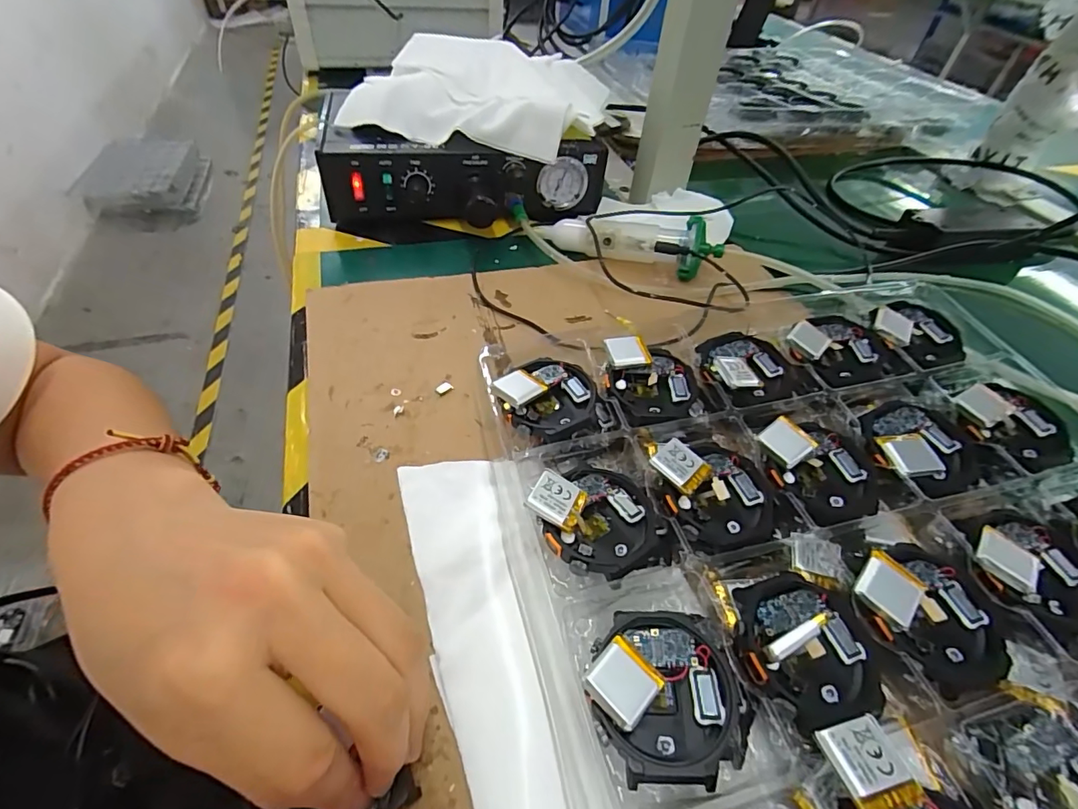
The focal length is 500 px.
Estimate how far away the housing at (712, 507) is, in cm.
23.2
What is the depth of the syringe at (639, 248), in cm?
40.3
